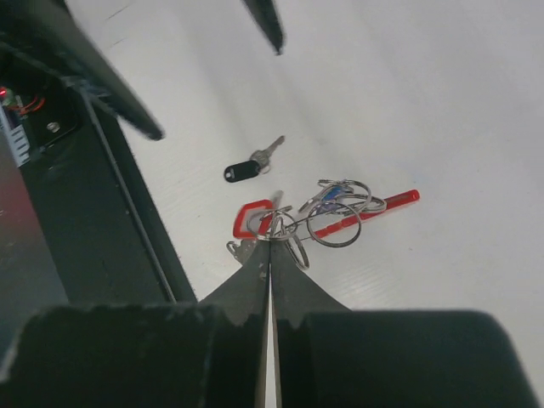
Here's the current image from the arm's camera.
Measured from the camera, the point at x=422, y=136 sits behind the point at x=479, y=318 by 35.2 cm.
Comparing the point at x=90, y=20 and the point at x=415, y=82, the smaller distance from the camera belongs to the point at x=415, y=82.
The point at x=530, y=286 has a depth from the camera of 35.6 cm.
